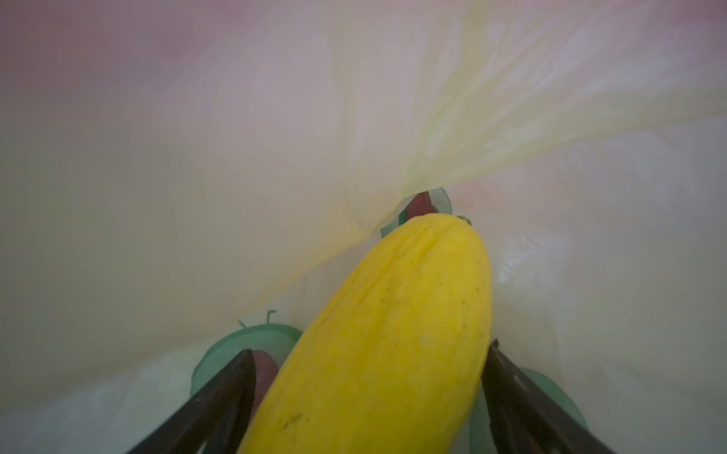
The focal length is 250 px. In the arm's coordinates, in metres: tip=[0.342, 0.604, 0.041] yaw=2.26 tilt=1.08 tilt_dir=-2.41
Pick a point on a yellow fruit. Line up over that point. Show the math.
Yellow fruit: pixel (393, 314)
Spot straight below the gripper: (364, 361)
Gap right in the image: about 0.011 m
Gap up in the image: about 0.009 m
Image right, in the arm's axes = (cos(yaw), sin(yaw)) = (cos(2.26), sin(2.26)) = (-0.636, 0.772)
Image up, in the arm's axes = (-sin(yaw), cos(yaw)) = (-0.772, -0.636)
Move = gap right * image right + gap up * image up = 0.011 * (-0.636, 0.772) + 0.009 * (-0.772, -0.636) = (-0.014, 0.003) m
New position = tip + move = (0.342, 0.604) + (-0.014, 0.003) = (0.328, 0.607) m
Distance to move = sqrt((-0.014)^2 + 0.003^2) = 0.014 m
Lined up to begin with (within 0.02 m)? 0.014 < 0.02, so yes
